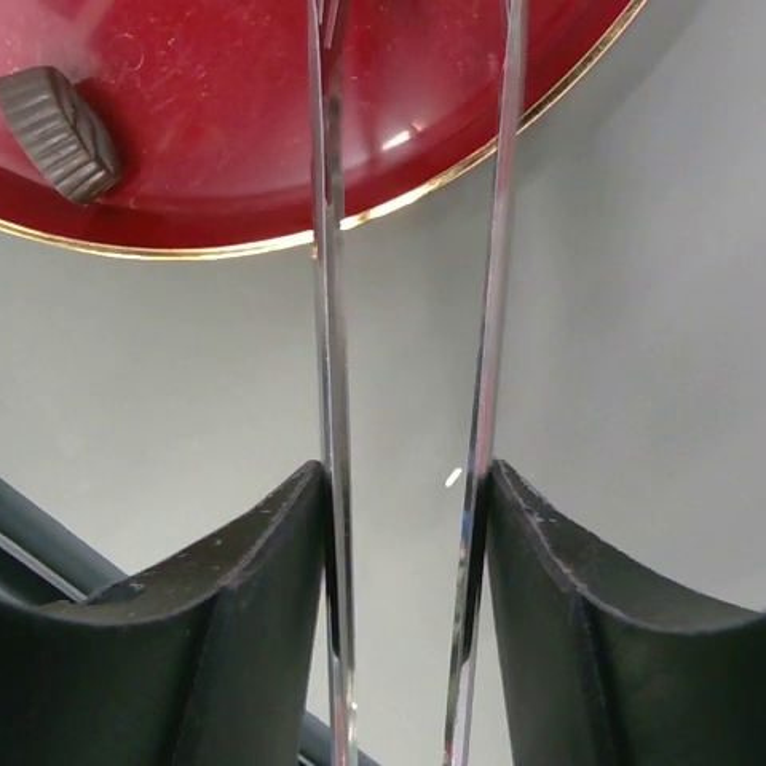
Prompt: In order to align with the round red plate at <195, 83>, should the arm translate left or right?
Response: left

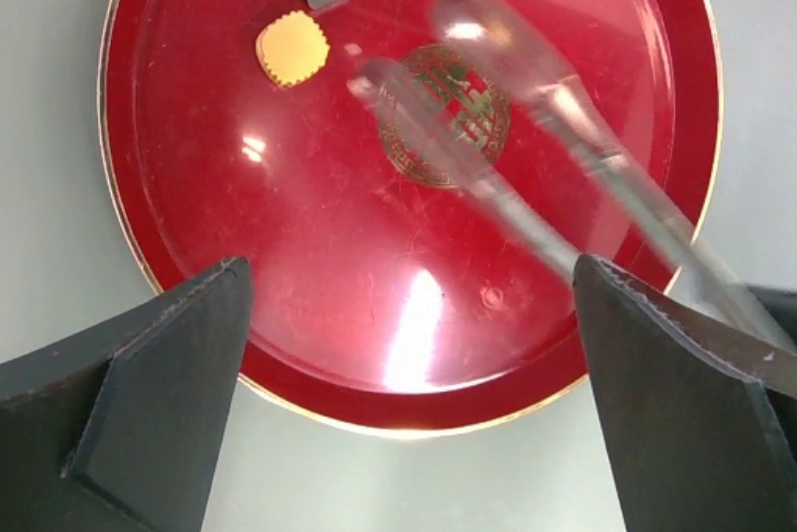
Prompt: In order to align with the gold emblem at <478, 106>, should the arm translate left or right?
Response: right

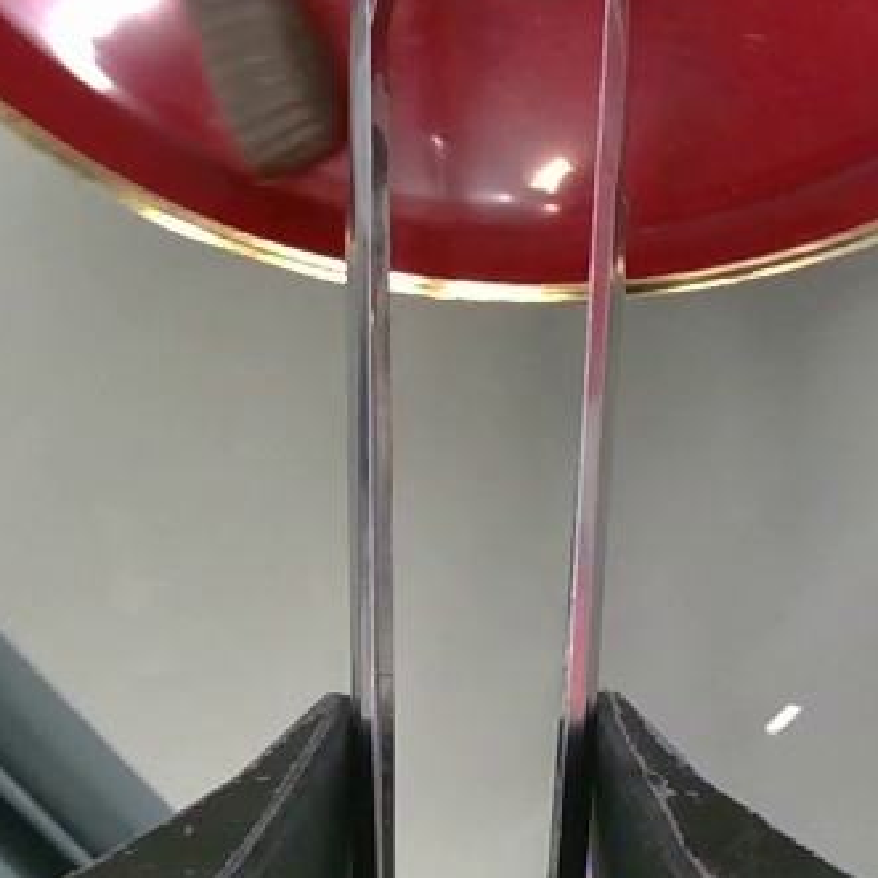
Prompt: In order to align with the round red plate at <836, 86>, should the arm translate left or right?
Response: right

